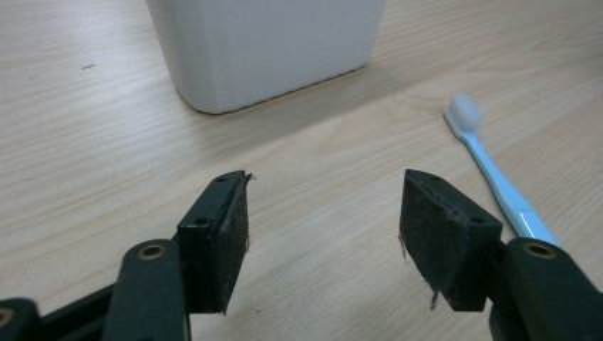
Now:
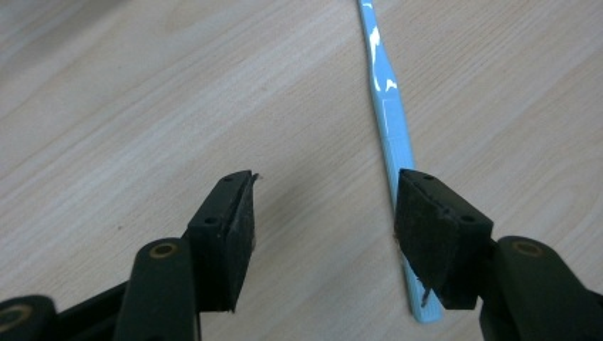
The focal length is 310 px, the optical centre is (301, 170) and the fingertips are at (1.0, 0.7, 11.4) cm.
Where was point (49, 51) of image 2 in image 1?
[227, 158]
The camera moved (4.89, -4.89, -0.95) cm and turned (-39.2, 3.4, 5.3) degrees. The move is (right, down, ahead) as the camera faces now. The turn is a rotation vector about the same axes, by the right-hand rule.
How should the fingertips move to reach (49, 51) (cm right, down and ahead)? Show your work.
Match in image 1: (227, 158)
Lens distortion: small
With the camera's turn undone = (227, 158) rotated by (39.2, -3.4, -5.3) degrees = (165, -94)
Shift in y = -94 - 51 = -145 px
Pixels from centre = -94 - 170 = -264 px
Depth = (focal length * move down - pixels from centre * move ahead) / shift = (310 * (-4.89) - (-264) * (-0.95)) / (-145) = (-1515.9 - 250.8) / (-145) = -1766.7 / (-145) = 12.2 cm
Right of the camera ≈ -10.1 cm
Down from the camera ≈ -4.7 cm
From the fingertips = (right, down, depth) - fingertips = (-10.1, -4.7, 12.2) - (1.0, 0.7, 11.4) = (-11.1, -5.4, 0.8) cm
Between the fingers? no
